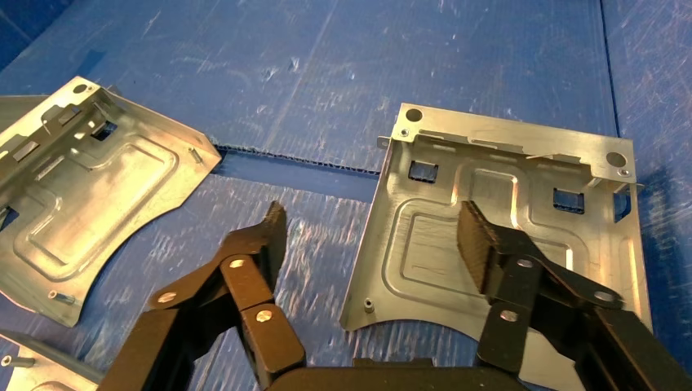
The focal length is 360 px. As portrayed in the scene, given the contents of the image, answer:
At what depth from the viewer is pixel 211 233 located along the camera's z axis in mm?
196

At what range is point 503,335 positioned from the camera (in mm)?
82

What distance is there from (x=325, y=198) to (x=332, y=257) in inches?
1.42

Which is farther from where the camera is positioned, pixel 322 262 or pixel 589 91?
pixel 589 91

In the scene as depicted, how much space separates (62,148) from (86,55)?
0.11 meters

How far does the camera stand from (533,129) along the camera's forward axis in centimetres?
19.1

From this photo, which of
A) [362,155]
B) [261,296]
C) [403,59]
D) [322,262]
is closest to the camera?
[261,296]

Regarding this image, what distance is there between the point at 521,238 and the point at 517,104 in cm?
14.5

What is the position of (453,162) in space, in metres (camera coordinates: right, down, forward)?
(0.061, -0.021, 0.208)

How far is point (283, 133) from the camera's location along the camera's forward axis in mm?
232

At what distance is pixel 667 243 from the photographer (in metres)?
0.17

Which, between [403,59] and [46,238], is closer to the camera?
[46,238]

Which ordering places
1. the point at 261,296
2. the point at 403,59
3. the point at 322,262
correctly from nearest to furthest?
the point at 261,296
the point at 322,262
the point at 403,59

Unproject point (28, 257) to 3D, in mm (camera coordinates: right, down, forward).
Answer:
(-172, 31, 189)

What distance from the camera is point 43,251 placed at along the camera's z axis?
19.1cm

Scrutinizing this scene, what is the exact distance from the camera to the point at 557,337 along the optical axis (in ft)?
0.35

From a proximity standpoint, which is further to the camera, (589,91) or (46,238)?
(589,91)

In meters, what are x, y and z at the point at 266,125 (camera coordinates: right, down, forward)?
(-0.054, -0.049, 0.236)

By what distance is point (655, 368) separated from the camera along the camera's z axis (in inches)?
2.91

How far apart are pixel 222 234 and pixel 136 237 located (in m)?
0.05

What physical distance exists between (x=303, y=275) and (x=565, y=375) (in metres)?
0.13

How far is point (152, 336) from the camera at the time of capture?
0.08 metres

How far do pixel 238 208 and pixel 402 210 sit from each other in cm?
9.3
